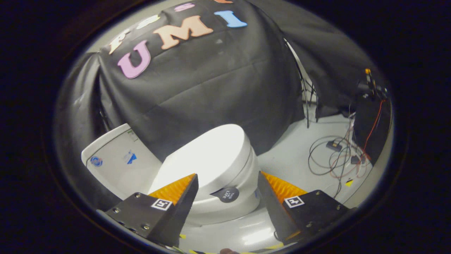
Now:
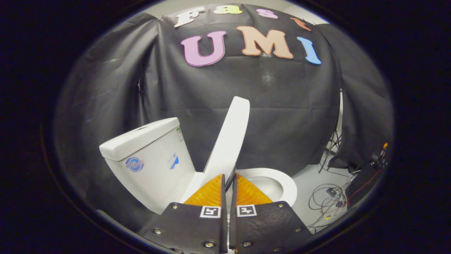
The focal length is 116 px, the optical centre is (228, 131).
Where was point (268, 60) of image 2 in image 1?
[188, 43]
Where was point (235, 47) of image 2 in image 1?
[157, 47]
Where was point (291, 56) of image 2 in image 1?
[211, 30]
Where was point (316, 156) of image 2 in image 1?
[292, 110]
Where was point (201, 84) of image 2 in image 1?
[142, 89]
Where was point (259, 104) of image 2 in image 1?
[196, 82]
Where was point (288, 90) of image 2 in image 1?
[218, 59]
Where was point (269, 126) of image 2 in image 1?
[216, 99]
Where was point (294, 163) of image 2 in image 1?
[266, 126]
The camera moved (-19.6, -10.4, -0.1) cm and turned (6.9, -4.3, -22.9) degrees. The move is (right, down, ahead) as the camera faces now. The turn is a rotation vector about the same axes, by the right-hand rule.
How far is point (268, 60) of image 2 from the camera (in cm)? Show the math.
Same point in image 1: (188, 43)
Lens distortion: too large to triangulate
Estimated depth ~ 53.7 cm
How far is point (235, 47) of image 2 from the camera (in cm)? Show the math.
Same point in image 1: (157, 47)
Lens distortion: too large to triangulate
Estimated depth ~ 51.9 cm
